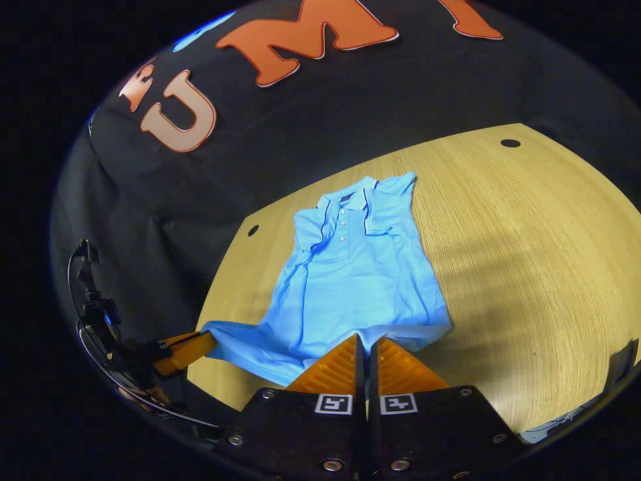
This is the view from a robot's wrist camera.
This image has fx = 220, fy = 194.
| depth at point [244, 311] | 0.437 m. |
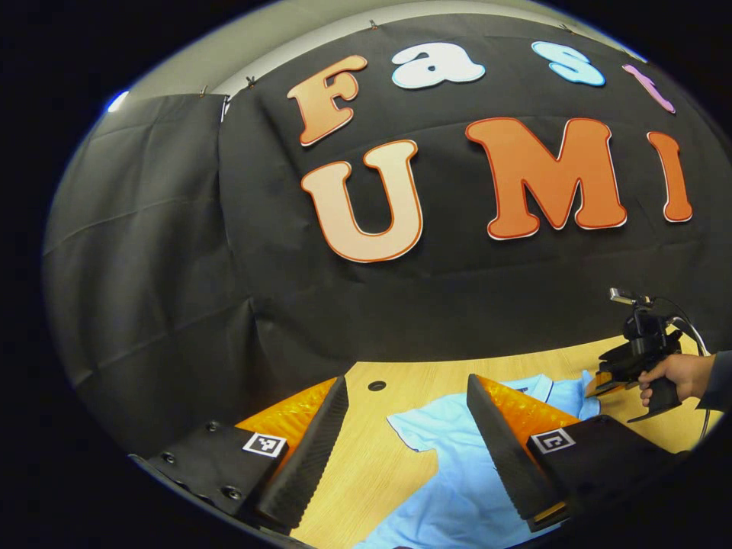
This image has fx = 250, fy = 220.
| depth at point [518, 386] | 0.450 m. |
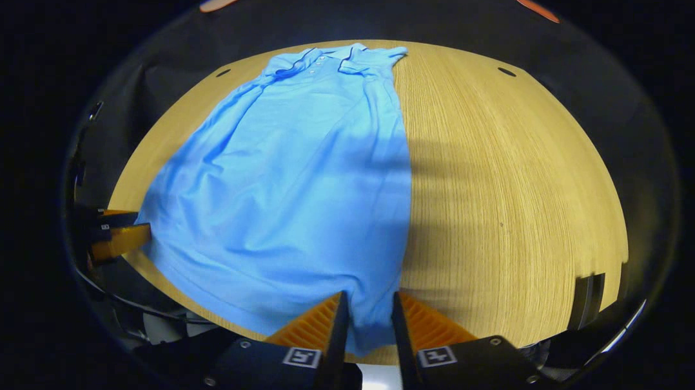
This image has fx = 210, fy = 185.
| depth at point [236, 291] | 0.137 m. |
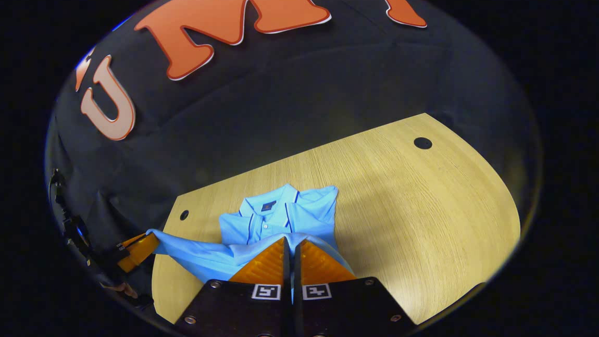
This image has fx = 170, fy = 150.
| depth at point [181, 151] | 0.403 m. |
